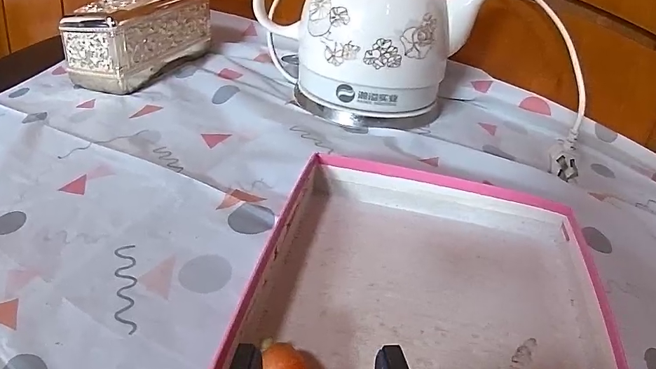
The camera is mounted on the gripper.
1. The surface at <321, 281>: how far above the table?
about 0.0 inches
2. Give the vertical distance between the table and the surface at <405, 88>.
about 1.6 inches
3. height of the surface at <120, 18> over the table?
about 3.4 inches
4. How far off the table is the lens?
about 7.0 inches
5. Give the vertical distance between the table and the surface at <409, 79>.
about 1.9 inches
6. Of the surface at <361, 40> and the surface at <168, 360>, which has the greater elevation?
the surface at <361, 40>
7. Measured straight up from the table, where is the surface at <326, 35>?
about 3.1 inches
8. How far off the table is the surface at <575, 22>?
about 5.2 inches
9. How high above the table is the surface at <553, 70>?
about 2.5 inches
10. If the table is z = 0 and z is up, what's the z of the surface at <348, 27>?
about 3.6 inches
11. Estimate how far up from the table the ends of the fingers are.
about 2.5 inches
